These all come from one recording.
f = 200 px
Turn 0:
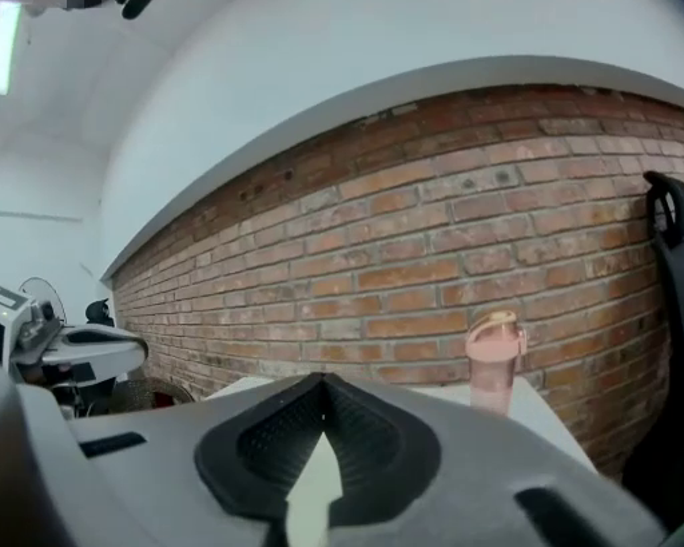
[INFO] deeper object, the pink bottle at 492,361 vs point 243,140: point 243,140
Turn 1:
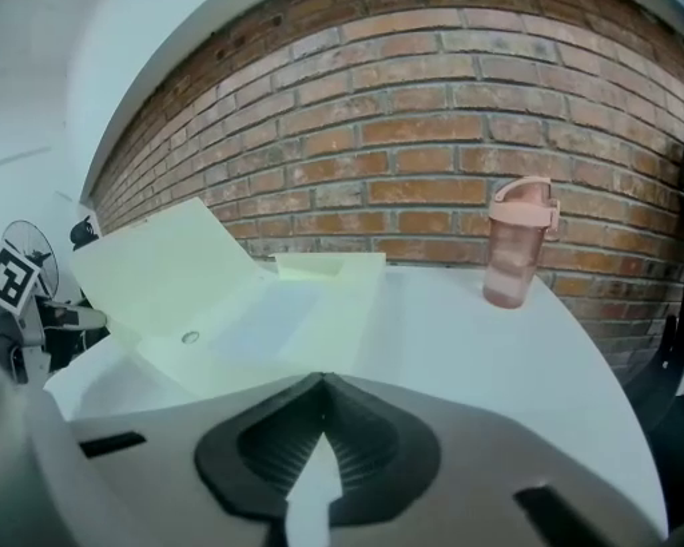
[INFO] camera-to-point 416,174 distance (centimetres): 35.2
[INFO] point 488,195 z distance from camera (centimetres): 32.1
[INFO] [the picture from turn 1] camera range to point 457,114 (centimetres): 28.0
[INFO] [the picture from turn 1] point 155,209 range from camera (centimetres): 66.5
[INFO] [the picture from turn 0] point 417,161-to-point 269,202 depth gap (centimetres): 14.8
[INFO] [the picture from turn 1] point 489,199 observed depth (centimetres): 32.3
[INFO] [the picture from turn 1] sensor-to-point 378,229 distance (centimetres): 42.0
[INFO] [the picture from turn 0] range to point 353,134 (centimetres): 47.7
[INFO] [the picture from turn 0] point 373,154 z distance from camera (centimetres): 46.2
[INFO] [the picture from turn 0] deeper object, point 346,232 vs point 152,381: point 152,381
